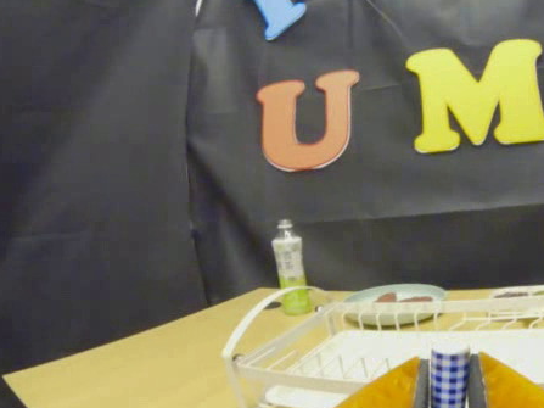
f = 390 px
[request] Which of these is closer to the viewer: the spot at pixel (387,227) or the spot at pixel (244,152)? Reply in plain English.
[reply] The nearer one is the spot at pixel (387,227).
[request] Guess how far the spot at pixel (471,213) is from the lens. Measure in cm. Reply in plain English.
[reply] Estimated at 83.5 cm.
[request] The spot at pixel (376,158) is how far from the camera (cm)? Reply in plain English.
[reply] 97.0 cm from the camera.
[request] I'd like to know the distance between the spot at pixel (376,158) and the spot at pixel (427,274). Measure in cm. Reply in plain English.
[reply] Around 36.0 cm.
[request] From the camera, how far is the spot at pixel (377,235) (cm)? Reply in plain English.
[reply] Looks like 96.6 cm.
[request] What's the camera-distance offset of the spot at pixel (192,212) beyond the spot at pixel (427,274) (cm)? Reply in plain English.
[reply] I'd say 36.6 cm.
